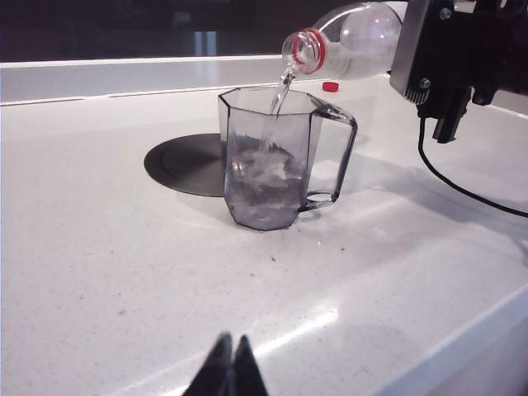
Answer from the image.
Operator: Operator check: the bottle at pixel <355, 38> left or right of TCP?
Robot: right
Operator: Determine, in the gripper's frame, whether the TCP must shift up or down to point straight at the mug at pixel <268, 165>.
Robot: down
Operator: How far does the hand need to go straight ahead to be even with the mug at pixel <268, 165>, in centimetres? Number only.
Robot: 19.5
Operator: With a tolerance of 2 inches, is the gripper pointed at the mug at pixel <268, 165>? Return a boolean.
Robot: True
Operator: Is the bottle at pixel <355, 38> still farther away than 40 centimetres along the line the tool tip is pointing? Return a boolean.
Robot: False
